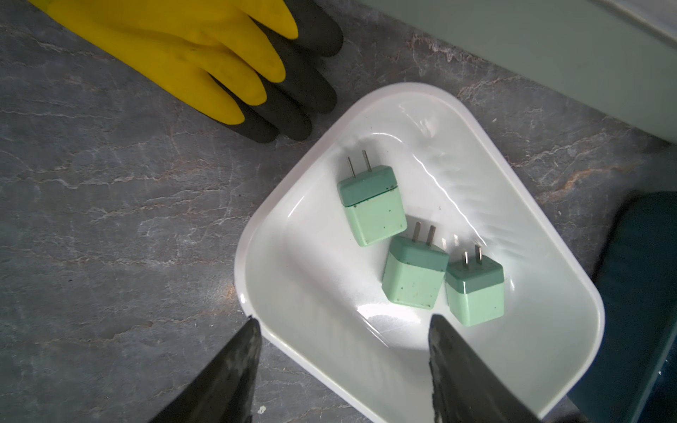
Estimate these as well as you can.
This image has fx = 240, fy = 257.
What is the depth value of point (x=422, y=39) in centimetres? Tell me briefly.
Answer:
The distance from the camera to point (x=422, y=39) is 18.2 cm.
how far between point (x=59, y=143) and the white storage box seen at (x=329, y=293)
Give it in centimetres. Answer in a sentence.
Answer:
The distance from point (x=59, y=143) to the white storage box seen at (x=329, y=293) is 21.6 cm.
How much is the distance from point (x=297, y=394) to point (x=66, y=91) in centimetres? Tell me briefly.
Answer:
distance from point (x=297, y=394) to point (x=66, y=91) is roughly 27.8 cm
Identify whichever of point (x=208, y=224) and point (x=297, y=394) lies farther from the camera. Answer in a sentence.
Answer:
Of point (x=208, y=224) and point (x=297, y=394), the one farther from the camera is point (x=297, y=394).
